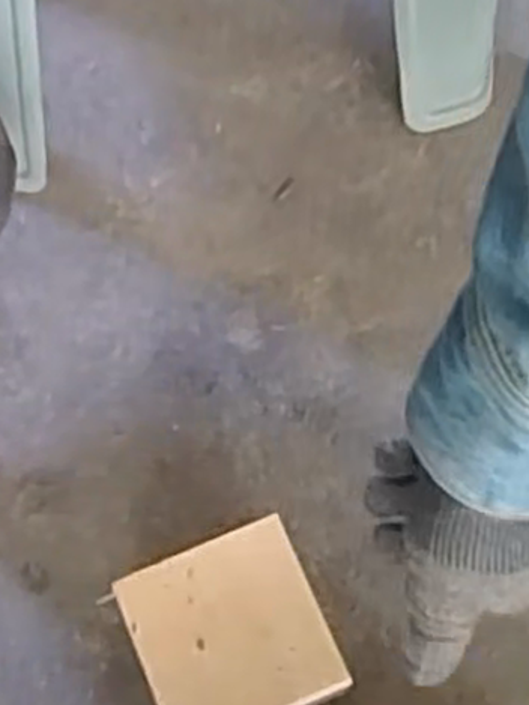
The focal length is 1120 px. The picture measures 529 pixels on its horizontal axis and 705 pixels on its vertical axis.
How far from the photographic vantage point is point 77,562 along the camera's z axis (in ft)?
2.065

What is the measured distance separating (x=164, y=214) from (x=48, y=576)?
24.0 centimetres

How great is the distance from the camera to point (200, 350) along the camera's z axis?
68.3cm

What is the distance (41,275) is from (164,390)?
11.3 centimetres

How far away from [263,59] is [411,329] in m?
0.215

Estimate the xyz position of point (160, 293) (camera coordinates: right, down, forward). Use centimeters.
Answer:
(-6.5, -3.5, 69.4)

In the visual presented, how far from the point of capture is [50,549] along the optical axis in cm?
63.1

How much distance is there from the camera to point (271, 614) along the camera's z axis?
21.54 inches

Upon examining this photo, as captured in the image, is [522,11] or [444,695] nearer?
[444,695]

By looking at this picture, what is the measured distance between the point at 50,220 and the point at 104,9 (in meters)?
0.162

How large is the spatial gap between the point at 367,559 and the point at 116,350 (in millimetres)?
197

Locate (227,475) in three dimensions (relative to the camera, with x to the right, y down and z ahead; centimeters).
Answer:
(-2.2, 7.3, 65.5)

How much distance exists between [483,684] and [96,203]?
378mm

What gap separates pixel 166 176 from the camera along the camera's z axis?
0.727 meters

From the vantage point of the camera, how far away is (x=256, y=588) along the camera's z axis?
55.2 cm

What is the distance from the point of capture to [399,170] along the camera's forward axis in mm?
728

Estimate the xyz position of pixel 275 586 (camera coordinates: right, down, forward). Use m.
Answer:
(0.006, 0.118, 0.552)

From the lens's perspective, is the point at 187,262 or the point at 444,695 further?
the point at 187,262

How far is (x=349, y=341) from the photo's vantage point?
27.03 inches

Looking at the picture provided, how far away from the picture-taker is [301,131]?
738 millimetres
